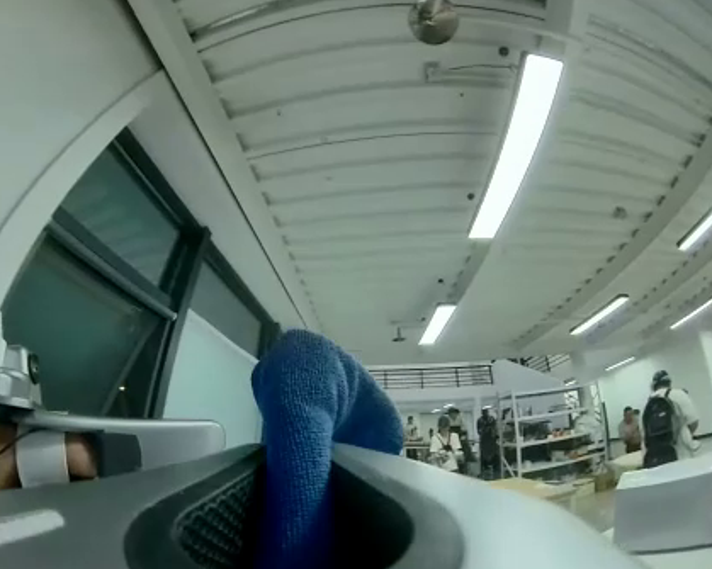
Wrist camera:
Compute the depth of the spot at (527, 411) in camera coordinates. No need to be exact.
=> Depth: 389 cm.
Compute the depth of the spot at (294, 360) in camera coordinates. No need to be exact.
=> Depth: 9 cm.
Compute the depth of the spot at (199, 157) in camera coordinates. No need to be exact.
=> Depth: 116 cm.
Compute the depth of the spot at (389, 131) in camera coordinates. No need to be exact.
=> Depth: 142 cm.
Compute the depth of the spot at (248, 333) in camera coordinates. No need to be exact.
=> Depth: 247 cm.
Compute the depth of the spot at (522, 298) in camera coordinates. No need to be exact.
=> Depth: 318 cm.
